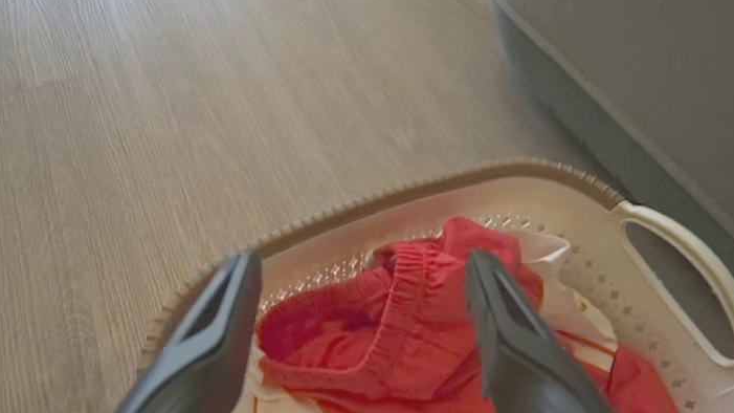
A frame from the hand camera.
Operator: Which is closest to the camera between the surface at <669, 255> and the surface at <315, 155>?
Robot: The surface at <669, 255>.
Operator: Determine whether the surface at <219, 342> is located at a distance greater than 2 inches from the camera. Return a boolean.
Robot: True
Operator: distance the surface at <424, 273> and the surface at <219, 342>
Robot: 7.6 inches.
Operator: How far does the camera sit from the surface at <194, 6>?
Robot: 25.8 inches.
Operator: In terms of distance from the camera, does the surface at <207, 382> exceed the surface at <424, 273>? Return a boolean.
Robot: False
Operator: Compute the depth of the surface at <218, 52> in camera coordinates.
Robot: 23.9 inches.
